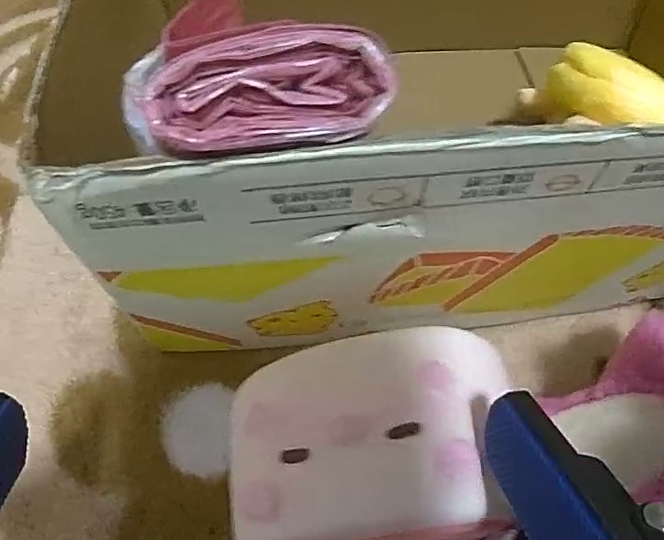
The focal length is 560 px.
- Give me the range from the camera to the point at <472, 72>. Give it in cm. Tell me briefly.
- The range from the camera to the point at <472, 72> is 25.3 cm.
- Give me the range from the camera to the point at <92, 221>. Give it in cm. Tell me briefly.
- The range from the camera to the point at <92, 221> is 11.0 cm.
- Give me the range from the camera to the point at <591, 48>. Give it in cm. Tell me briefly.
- The range from the camera to the point at <591, 48> is 17.2 cm.
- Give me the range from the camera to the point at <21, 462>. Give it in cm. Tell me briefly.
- The range from the camera to the point at <21, 462> is 9.5 cm.
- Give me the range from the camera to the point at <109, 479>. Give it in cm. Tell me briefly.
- The range from the camera to the point at <109, 479> is 17.0 cm.
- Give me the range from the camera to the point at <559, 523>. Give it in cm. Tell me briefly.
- The range from the camera to the point at <559, 523> is 8.0 cm.
